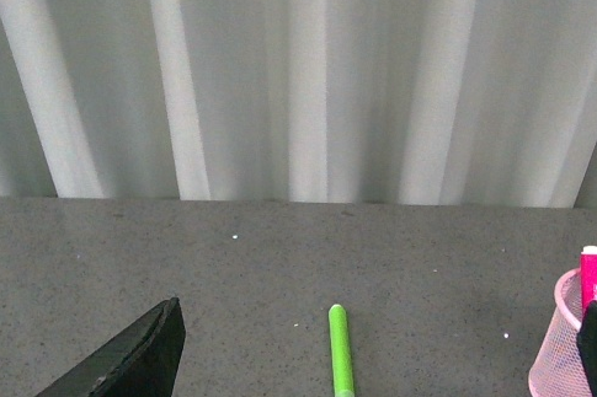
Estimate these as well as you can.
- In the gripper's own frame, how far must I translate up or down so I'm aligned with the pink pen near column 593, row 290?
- down 13.4 cm
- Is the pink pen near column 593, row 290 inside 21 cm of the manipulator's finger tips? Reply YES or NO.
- NO
